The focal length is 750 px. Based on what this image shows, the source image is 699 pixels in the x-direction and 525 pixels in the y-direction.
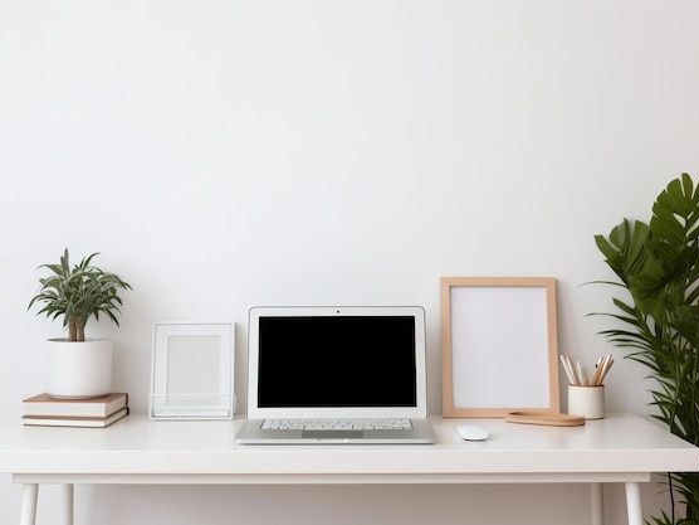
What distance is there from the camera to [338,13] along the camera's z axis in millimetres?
2109

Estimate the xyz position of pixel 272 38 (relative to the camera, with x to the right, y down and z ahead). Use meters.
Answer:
(-0.22, -0.63, 2.11)

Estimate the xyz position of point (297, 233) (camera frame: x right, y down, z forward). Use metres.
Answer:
(-0.14, -0.08, 2.09)

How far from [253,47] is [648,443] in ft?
4.70

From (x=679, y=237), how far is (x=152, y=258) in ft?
4.53

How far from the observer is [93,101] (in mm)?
2100

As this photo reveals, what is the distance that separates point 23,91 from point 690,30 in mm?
1881

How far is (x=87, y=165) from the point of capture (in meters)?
2.09

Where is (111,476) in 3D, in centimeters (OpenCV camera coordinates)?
(-51, 46, 162)

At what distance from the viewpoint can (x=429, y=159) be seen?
6.90ft

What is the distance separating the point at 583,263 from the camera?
2097 millimetres

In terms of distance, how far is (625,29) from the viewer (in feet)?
6.96

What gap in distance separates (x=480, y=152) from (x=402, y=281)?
1.38 feet

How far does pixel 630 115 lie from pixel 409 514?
126 cm

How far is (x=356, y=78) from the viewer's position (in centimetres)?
211

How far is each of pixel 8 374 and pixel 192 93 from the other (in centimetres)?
93

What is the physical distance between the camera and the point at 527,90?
211cm

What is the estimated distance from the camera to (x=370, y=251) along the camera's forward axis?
82.1 inches
